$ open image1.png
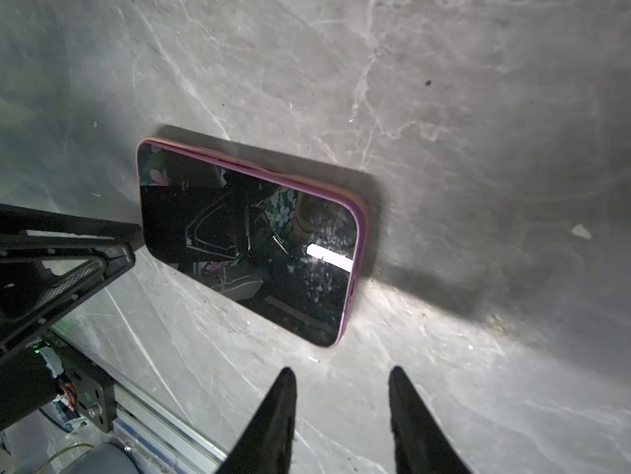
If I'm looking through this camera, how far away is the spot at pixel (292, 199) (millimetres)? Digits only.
119

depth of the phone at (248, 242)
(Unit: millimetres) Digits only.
139

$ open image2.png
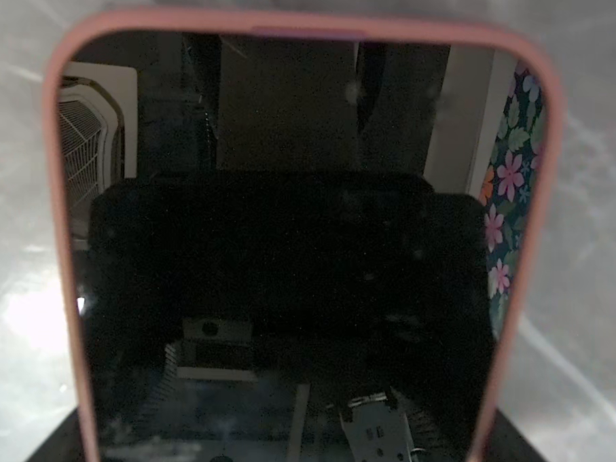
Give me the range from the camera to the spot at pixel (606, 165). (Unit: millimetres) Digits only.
82

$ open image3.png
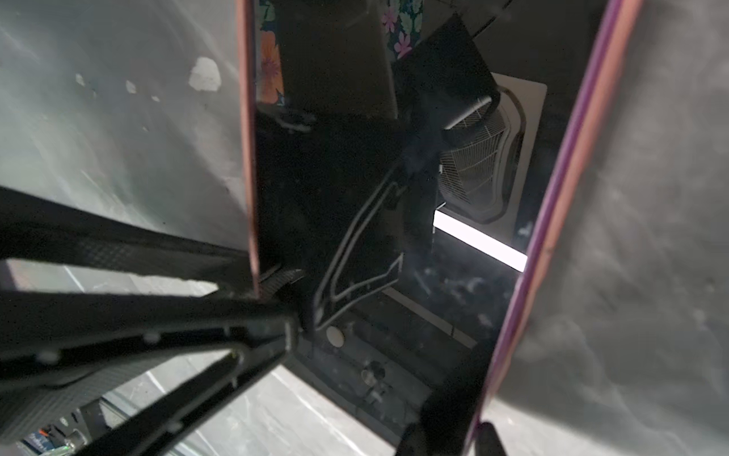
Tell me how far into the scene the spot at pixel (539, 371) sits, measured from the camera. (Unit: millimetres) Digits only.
89

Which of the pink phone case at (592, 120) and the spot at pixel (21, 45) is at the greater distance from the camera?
spot at pixel (21, 45)

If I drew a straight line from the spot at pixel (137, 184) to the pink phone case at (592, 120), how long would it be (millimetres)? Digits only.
157

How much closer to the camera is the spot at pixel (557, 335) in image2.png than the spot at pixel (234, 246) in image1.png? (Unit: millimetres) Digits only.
47

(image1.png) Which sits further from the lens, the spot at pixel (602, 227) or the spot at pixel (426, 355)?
spot at pixel (426, 355)

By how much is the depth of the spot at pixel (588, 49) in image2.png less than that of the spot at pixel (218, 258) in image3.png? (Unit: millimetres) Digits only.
53

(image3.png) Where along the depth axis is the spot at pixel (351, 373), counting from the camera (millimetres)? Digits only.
123

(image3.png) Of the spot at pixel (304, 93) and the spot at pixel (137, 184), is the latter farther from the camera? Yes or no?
Yes

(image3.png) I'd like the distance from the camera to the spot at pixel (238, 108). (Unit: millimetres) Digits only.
114

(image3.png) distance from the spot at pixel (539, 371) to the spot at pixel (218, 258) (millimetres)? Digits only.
97

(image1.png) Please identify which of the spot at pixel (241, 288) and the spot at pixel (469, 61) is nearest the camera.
spot at pixel (469, 61)

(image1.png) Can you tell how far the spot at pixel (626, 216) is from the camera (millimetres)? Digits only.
78

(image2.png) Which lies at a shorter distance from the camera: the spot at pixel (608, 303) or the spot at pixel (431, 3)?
spot at pixel (431, 3)

